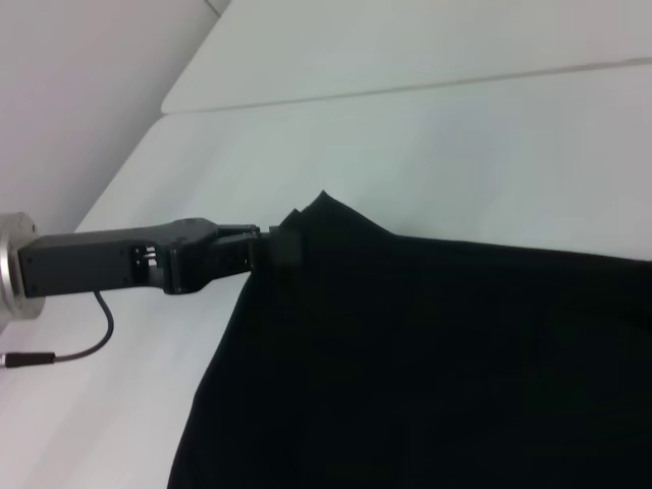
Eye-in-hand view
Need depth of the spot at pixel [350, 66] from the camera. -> 55.8cm
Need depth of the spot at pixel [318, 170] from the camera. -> 49.3cm
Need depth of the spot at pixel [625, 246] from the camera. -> 29.7cm
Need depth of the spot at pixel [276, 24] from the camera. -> 72.0cm
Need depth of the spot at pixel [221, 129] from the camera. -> 64.9cm
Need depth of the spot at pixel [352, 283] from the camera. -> 37.9cm
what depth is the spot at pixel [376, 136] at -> 47.2cm
